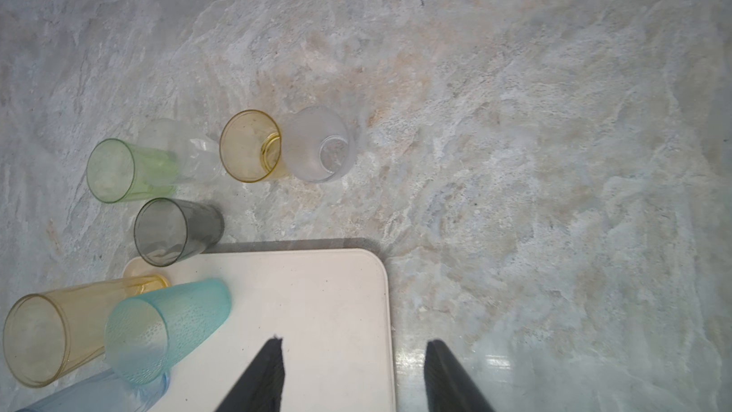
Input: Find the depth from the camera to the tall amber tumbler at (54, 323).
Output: Depth: 11.7 in.
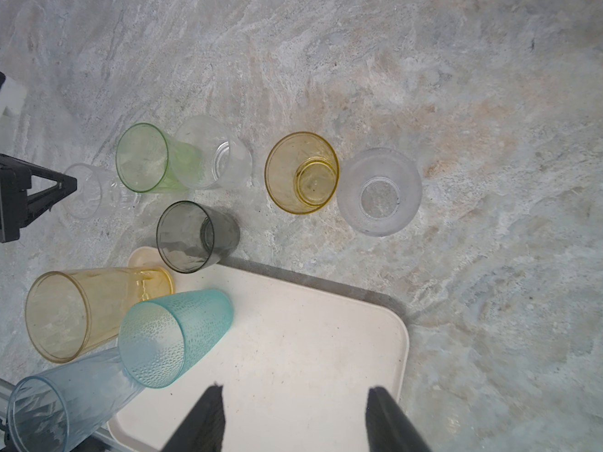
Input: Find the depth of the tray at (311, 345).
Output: Depth: 14.8 in.
